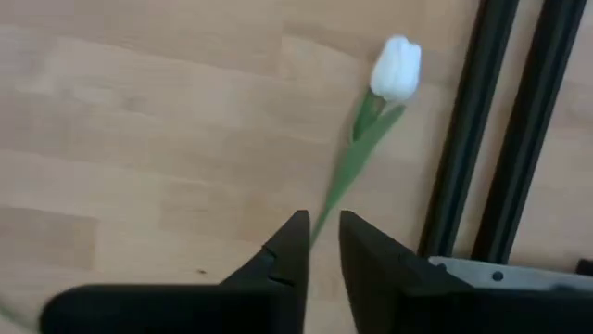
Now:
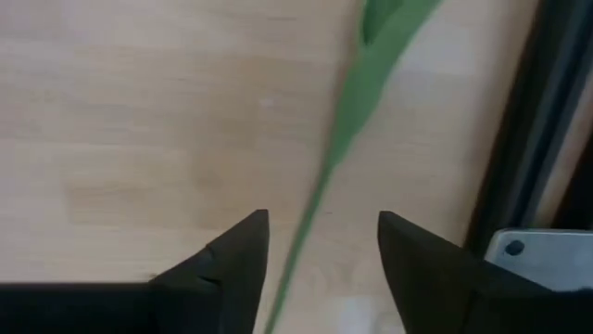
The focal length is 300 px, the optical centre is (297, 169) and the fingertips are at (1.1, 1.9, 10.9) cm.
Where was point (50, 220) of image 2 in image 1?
[147, 224]
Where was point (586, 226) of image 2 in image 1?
[486, 260]
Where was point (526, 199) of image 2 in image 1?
[446, 239]
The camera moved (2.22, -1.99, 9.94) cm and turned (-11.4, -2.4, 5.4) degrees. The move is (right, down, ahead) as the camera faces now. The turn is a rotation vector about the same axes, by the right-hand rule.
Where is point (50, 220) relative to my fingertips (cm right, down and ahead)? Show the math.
In image 1: (147, 224)
Lens distortion: small
With the camera's turn undone = (147, 224) rotated by (11.4, 2.4, -5.4) degrees = (168, 176)
Disparity in x = 168 − 50 = 118 px
Pixels from centre = 168 − 297 = -129 px
Depth = (focal length × move right − pixels from centre × move ahead) / disparity = (300 × 2.22 − (-129) × 9.94) / 118 = (666 − (-1282.26)) / 118 = 1948.26 / 118 = 16.5 cm
Right of the camera ≈ -13.8 cm
Down from the camera ≈ 2.9 cm
From the fingertips = (right, down, depth) − fingertips = (-13.8, 2.9, 16.5) − (1.1, 1.9, 10.9) = (-14.9, 1.0, 5.6) cm
Would the fingertips close on that exact spot? no
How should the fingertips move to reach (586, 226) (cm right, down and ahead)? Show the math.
In image 1: (486, 260)
Lens distortion: small
With the camera's turn undone = (486, 260) rotated by (11.4, 2.4, -5.4) degrees = (502, 181)
Disparity in x = 502 − 586 = -84 px
Pixels from centre = 502 − 297 = 205 px
Depth = (focal length × move right − pixels from centre × move ahead) / disparity = (300 × 2.22 − 205 × 9.94) / (-84) = (666 − 2037.7) / (-84) = -1371.7 / (-84) = 16.3 cm
Right of the camera ≈ 15.9 cm
Down from the camera ≈ 3.2 cm
From the fingertips = (right, down, depth) − fingertips = (15.9, 3.2, 16.3) − (1.1, 1.9, 10.9) = (14.8, 1.3, 5.4) cm
Would the fingertips close on that exact spot? no
